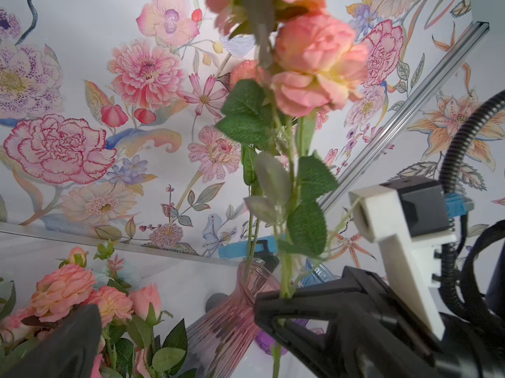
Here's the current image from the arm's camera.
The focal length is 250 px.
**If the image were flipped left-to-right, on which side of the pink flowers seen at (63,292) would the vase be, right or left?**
Left

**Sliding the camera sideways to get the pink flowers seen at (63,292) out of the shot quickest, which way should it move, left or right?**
Right

